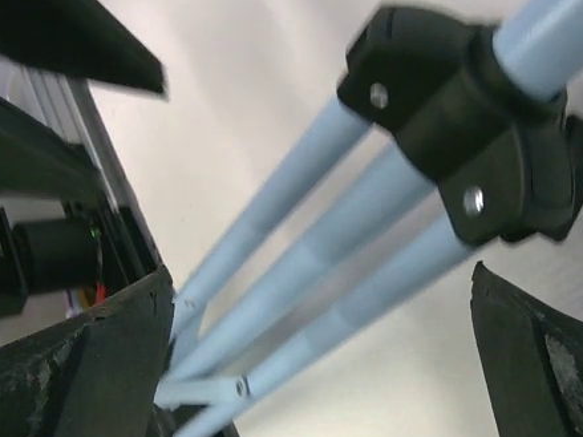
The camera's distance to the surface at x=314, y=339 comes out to 7.1 in.
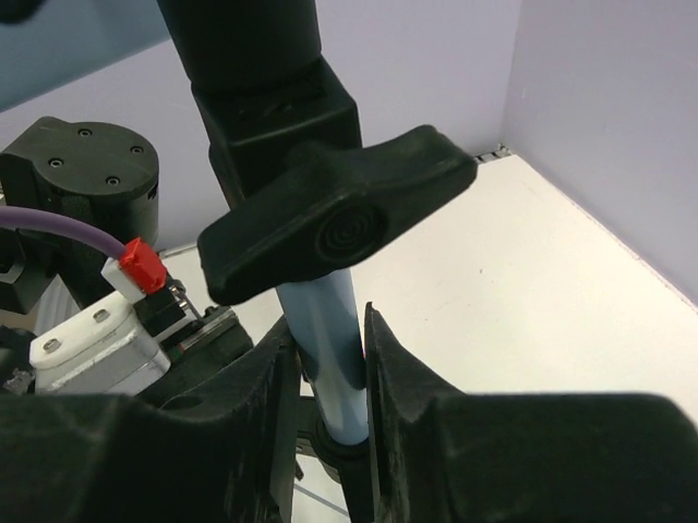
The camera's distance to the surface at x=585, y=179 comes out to 25.4 in.
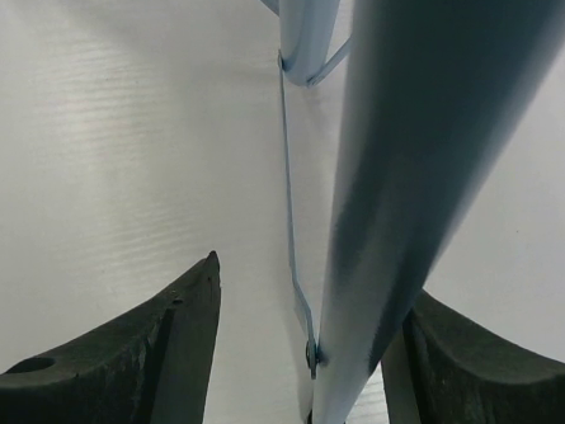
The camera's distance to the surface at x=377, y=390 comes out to 9.7 in.
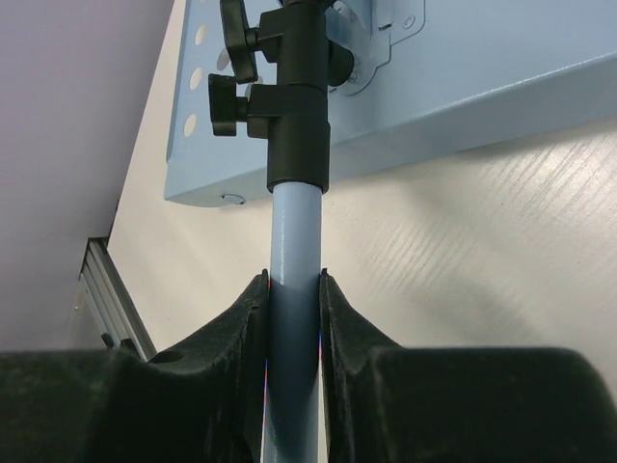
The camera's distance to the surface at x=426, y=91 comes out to 6.5 in.
